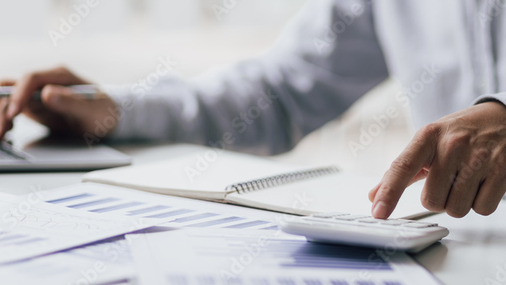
**Can you tell me which is farther away, the white calculator or the pen?**
The pen

**How long is the spiral notebook in reality in inches?**
11.2 inches

**please estimate depth for the spiral notebook
(Unit: inches)**
35.5 inches

